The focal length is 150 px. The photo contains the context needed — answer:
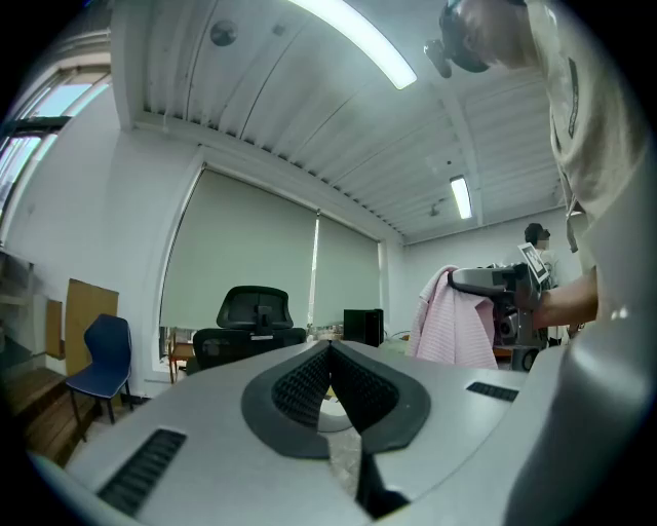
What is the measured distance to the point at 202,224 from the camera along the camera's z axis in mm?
1408

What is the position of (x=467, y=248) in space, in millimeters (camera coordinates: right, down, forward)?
(3173, -359, 2836)

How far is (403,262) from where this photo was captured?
12.497ft

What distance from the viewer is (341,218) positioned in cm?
267.4

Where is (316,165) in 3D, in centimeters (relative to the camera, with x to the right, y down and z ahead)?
(-17.0, -138.9, 197.9)

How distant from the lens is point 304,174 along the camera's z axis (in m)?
2.06

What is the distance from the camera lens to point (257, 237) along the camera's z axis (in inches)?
71.19

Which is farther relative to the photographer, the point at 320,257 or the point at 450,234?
the point at 450,234

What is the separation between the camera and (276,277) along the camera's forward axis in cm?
190.7

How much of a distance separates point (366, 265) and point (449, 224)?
2320 mm

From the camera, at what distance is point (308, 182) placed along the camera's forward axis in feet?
6.90

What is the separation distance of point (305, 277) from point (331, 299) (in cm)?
56.5

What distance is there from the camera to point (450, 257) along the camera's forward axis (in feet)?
10.17

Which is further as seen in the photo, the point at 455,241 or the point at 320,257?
the point at 455,241

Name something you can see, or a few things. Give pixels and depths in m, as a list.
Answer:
- chair [252,324]: 0.566 m
- pink garment [452,320]: 0.160 m

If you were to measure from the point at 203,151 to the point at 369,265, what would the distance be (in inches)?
128.00

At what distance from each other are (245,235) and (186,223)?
69.0 centimetres

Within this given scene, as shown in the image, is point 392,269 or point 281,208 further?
point 392,269
